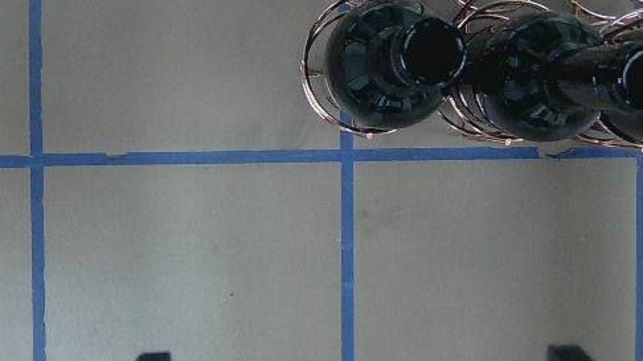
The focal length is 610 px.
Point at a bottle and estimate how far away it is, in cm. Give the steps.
Location: (543, 73)
Edges: (551, 12), (588, 127)
Size in pixels = √((588 − 551)² + (127 − 12)²) = 121 px
True size ≈ 6.4 cm
Depth = focal length × true size / size in pixels = 610 × 6.4 / 121 = 32.3 cm
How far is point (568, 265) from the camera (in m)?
0.492
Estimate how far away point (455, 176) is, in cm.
48.9
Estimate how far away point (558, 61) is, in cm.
29.8
